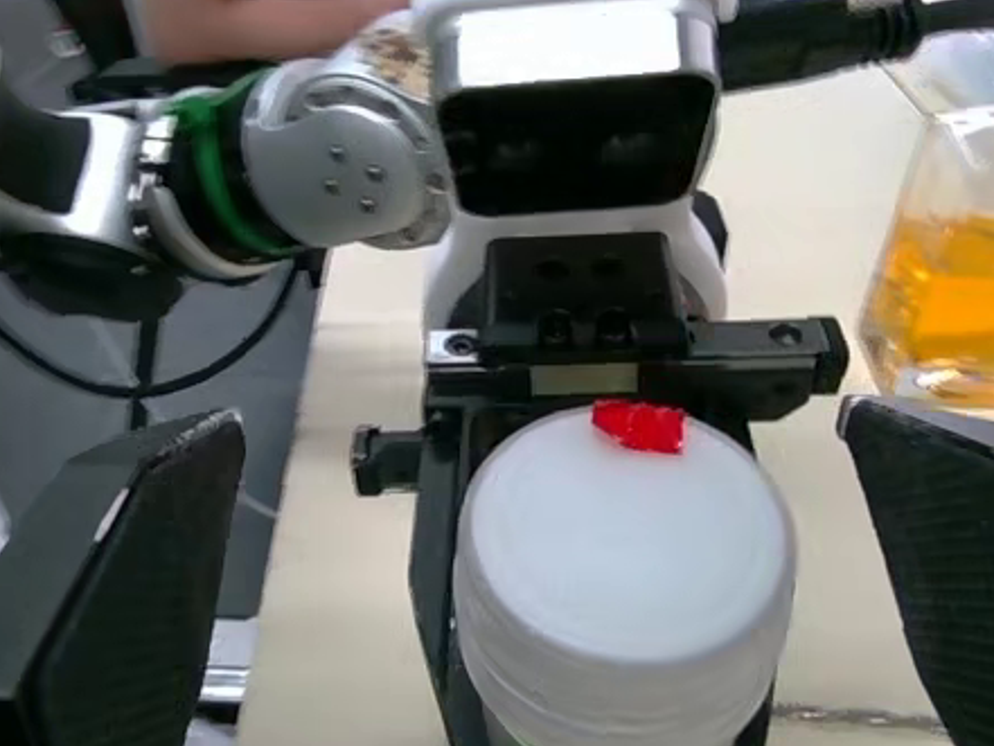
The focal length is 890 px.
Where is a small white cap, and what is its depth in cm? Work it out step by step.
Position in the image: (625, 578)
Edges: (456, 577), (790, 612)
Size in the image = sqrt((790 - 456)**2 + (612 - 577)**2) = 336 px
Actual size ~ 3.4 cm
Distance = focal length * actual size / size in the image = 890 * 3.4 / 336 = 9.0 cm
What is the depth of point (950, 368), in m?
0.366
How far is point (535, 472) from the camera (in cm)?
9.8
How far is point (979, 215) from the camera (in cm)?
33.2
